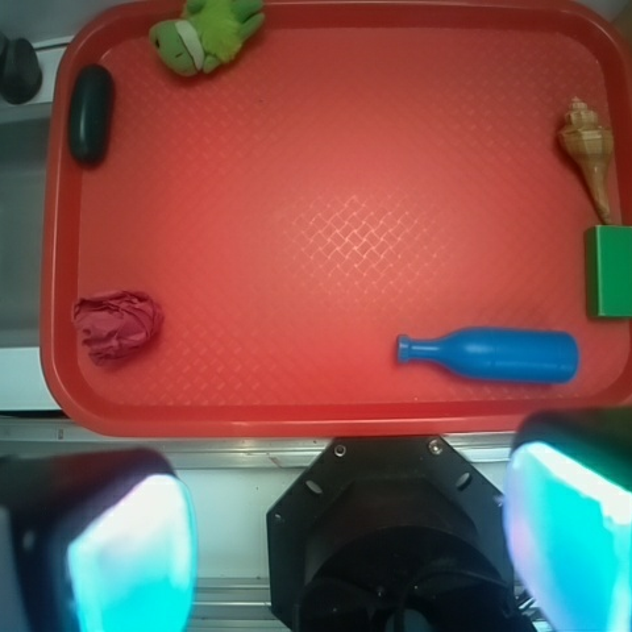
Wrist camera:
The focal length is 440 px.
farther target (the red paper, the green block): The green block
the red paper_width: 4.7 cm
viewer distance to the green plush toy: 28.2 cm
